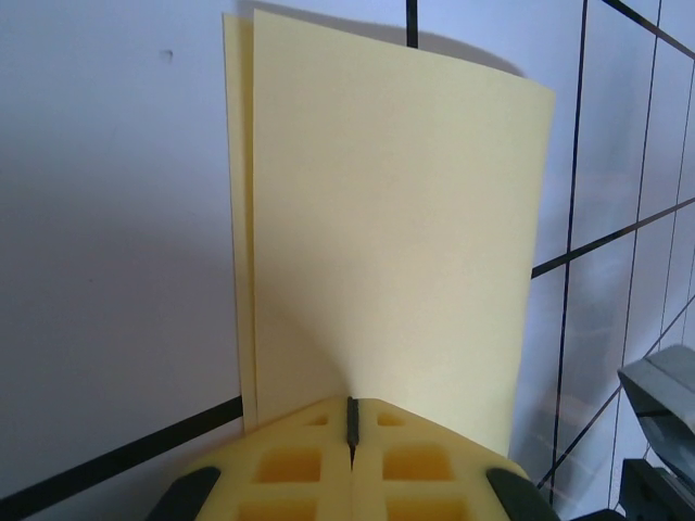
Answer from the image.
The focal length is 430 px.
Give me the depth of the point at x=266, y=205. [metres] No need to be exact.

0.07 m

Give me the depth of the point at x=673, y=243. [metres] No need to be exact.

0.29 m

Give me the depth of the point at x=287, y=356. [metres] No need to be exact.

0.08 m

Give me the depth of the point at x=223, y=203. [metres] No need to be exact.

0.06 m

